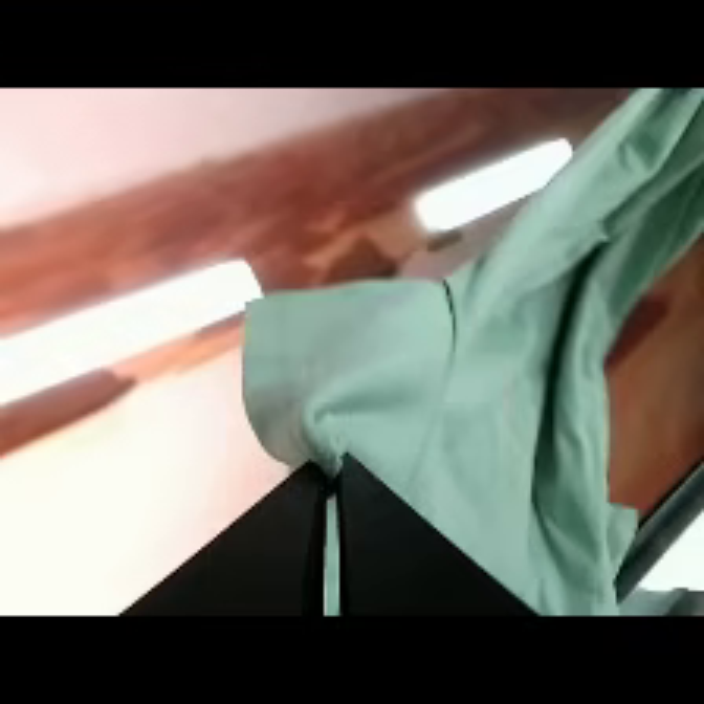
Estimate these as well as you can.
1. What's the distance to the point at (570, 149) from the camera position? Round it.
Roughly 0.80 m
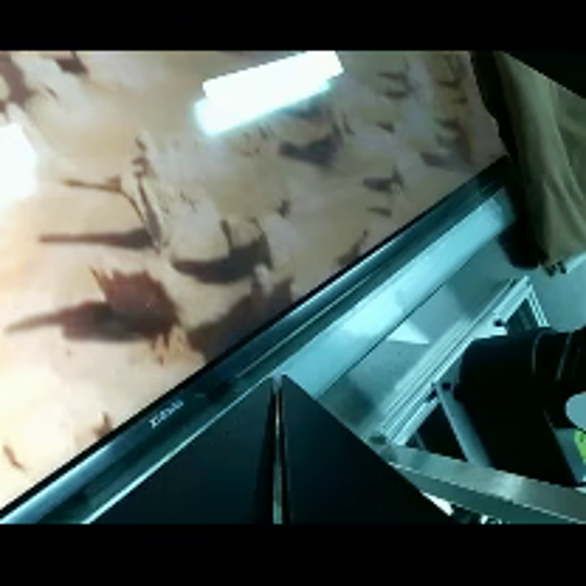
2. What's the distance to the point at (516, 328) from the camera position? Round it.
Roughly 0.74 m
